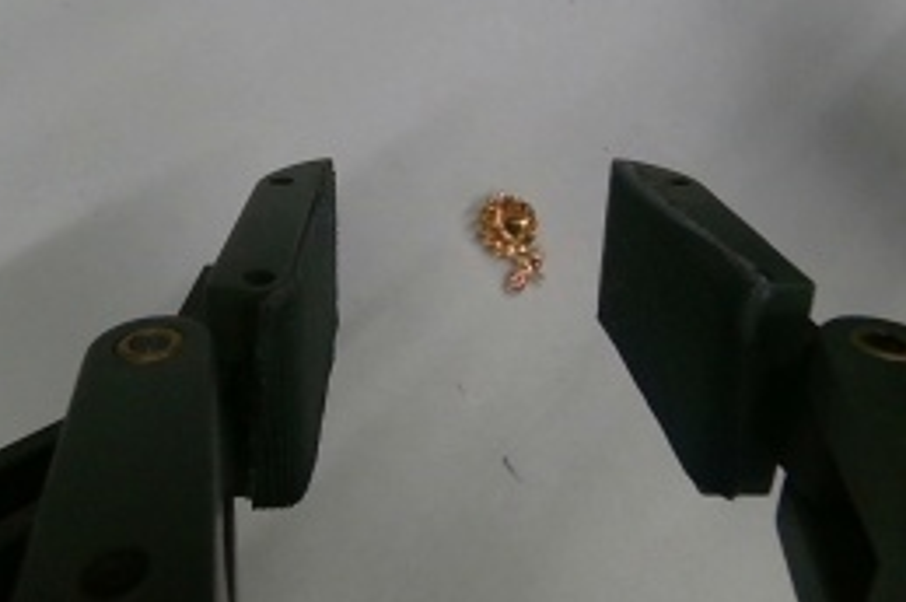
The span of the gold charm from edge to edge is 0.5 inches.
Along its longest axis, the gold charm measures 0.9 inches.
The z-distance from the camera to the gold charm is 6.6 inches.
